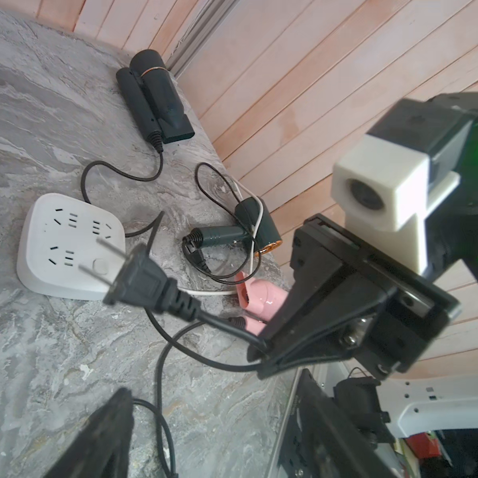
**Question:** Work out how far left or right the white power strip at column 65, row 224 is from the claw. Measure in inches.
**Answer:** Just about 6.0 inches left.

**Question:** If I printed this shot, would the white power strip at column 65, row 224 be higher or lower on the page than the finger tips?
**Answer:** The white power strip at column 65, row 224 is higher in the shot.

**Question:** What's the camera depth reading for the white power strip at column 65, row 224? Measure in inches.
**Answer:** Around 10.6 inches.

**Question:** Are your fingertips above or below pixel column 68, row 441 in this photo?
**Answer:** In the photo, the fingertips are above pixel column 68, row 441.

